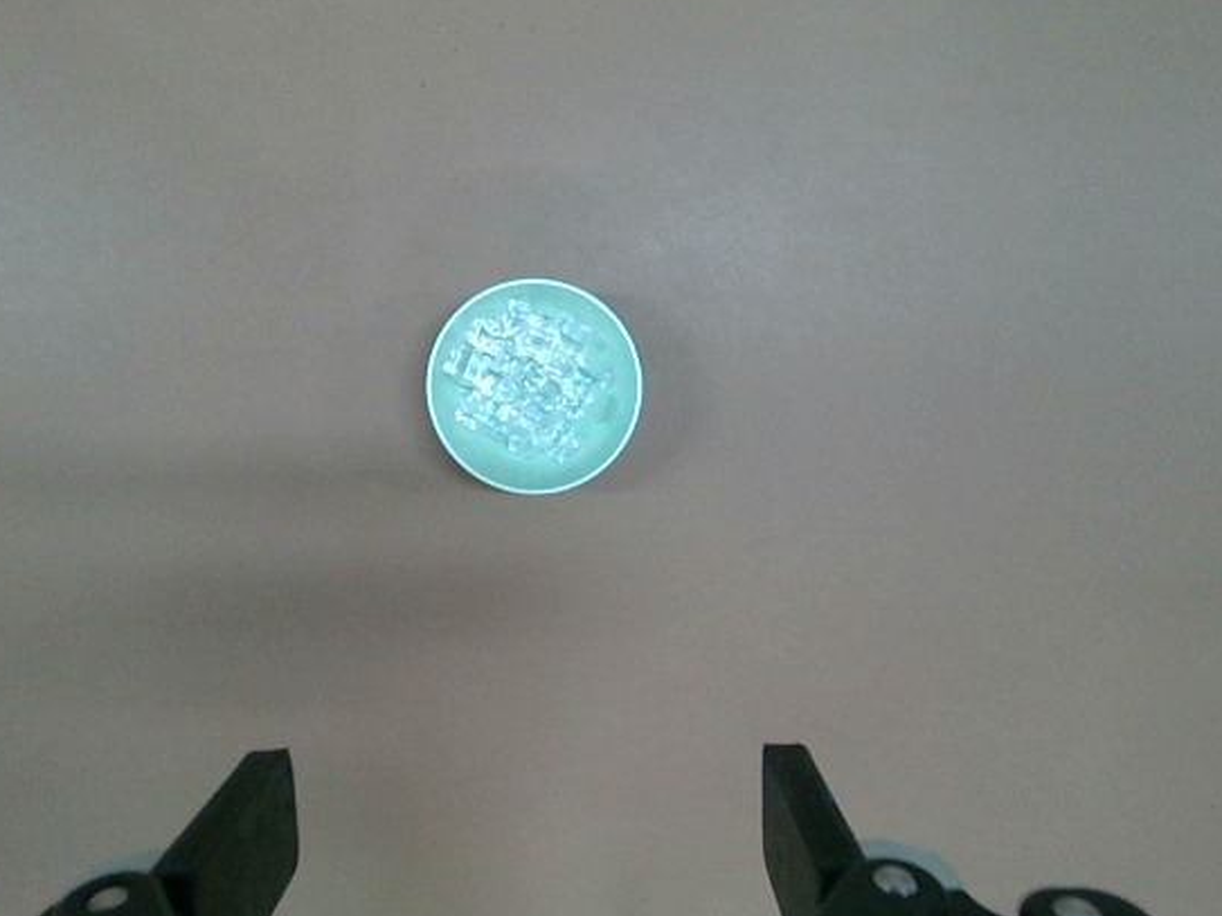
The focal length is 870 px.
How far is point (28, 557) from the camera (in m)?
0.604
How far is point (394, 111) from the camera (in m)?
0.570
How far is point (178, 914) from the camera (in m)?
0.112
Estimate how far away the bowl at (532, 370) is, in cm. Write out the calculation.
True size ≈ 13.8 cm
Edge pixels: (426, 387), (642, 387)
Size in pixels = 642 − 426 = 216 px
Distance = focal length × true size / size in pixels = 870 × 13.8 / 216 = 55.6 cm
